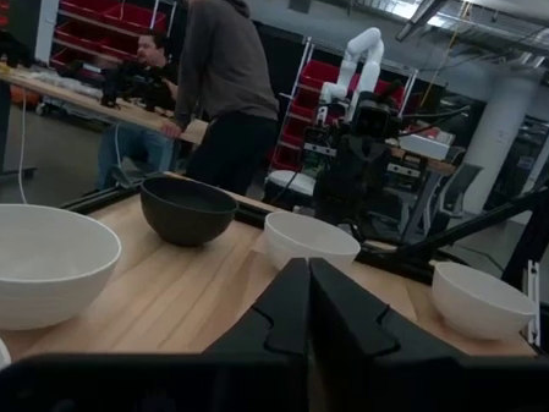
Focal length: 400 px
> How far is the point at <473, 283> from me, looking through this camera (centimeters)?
67.3
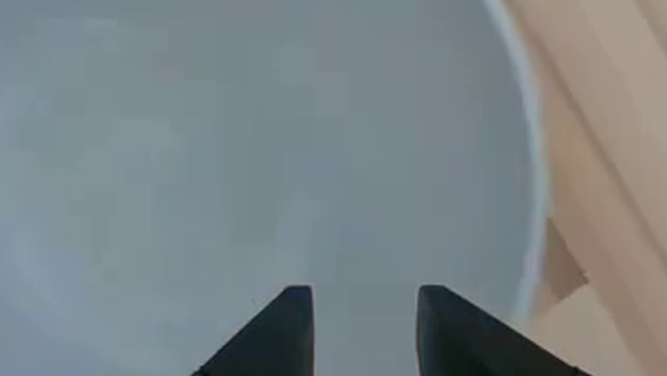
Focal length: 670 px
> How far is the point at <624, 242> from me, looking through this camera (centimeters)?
24.4
